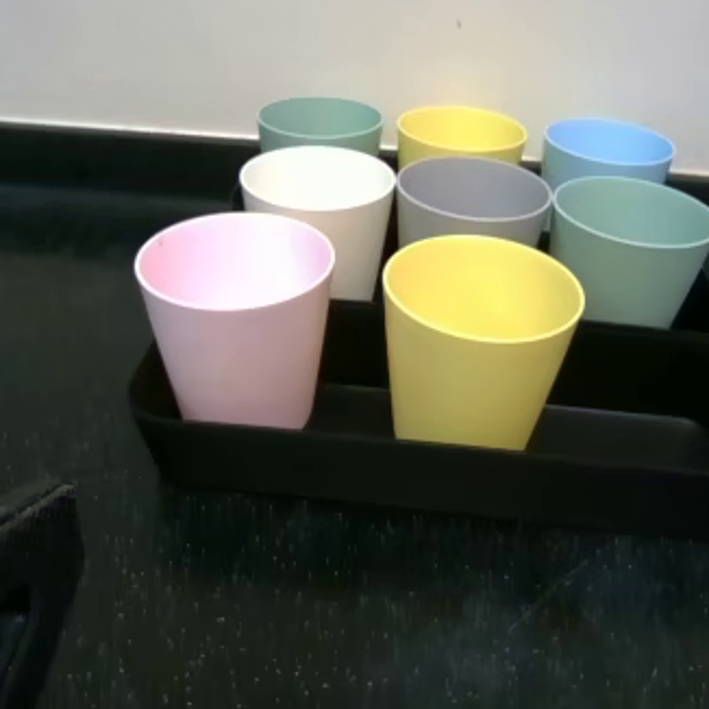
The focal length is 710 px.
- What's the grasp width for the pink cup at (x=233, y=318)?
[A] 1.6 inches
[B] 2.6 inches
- B
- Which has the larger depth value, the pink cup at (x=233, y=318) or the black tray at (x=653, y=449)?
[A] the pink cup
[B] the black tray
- B
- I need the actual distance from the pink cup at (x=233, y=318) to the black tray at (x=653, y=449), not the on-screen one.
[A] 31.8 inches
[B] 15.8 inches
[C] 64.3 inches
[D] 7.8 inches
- D
